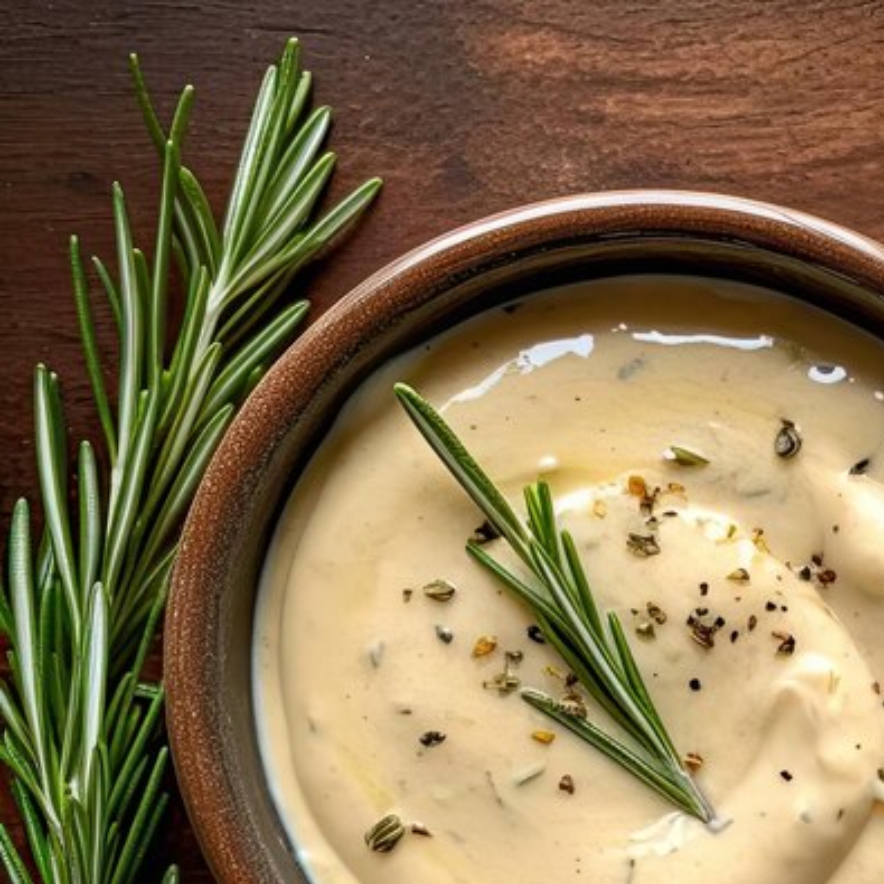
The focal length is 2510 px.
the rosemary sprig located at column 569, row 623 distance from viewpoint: 28.0 centimetres
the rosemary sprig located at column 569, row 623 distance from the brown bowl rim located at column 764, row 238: 4.9 centimetres
